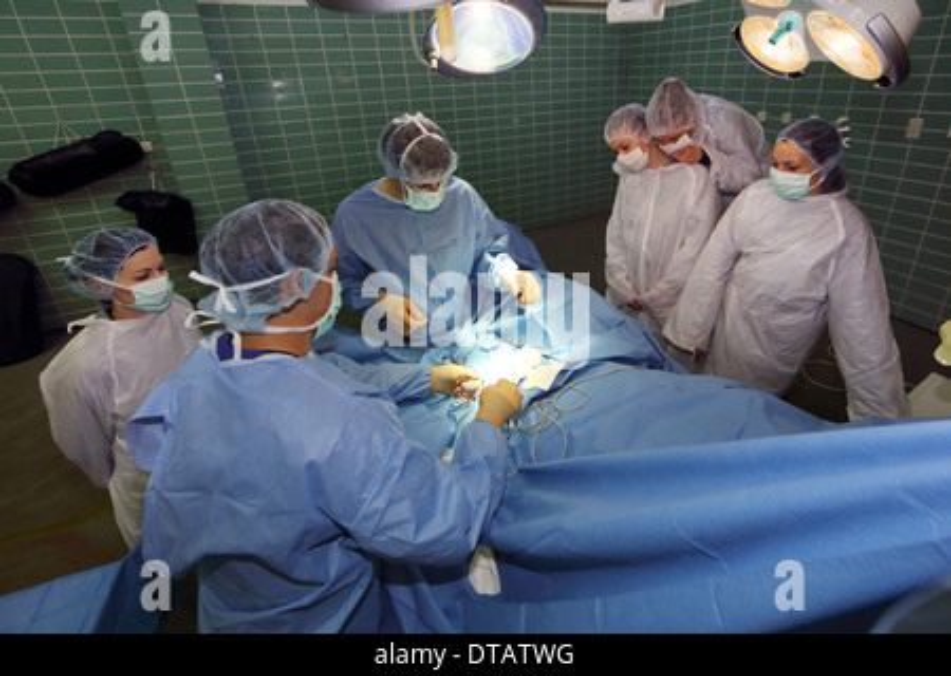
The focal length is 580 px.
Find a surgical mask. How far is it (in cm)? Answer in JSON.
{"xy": [320, 322], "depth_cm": 106.0}
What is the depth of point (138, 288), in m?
1.501
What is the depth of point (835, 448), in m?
0.949
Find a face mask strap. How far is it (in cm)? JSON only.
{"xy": [233, 288], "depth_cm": 96.8}
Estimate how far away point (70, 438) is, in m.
1.451
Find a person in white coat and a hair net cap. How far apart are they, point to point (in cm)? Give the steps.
Person in white coat: pixel (117, 360), depth ≈ 146.4 cm
Hair net cap: pixel (263, 260), depth ≈ 98.1 cm
Gap in the image plane ≈ 57.2 cm
Depth gap = 146.4 − 98.1 = 48.3 cm
Distance = √(gap in the image plane² + depth gap²) = √(57.2² + 48.3²) = 74.9 cm
